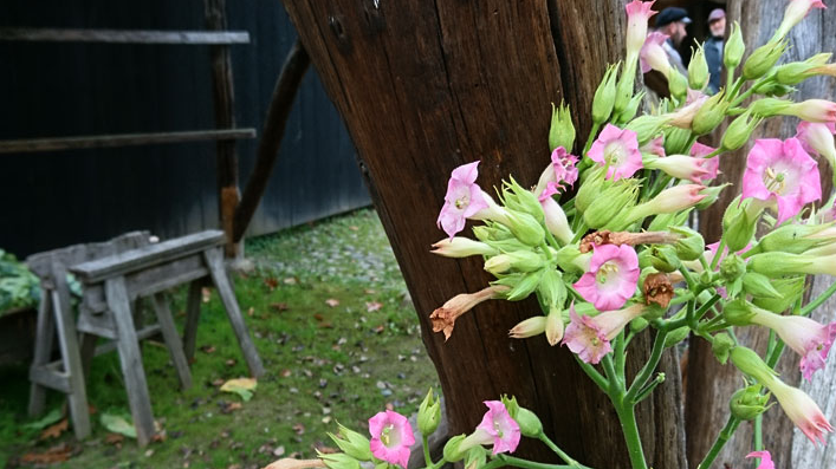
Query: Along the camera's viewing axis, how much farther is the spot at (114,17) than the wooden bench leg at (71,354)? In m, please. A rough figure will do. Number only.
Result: 1.6
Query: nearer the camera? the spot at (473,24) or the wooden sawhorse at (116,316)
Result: spot at (473,24)
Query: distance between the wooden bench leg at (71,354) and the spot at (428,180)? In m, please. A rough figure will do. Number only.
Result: 2.7
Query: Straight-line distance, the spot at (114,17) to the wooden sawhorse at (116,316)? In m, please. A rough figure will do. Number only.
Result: 2.6
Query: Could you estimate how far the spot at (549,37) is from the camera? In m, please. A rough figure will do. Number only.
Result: 1.2
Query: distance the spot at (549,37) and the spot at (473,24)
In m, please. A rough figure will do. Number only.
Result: 0.1
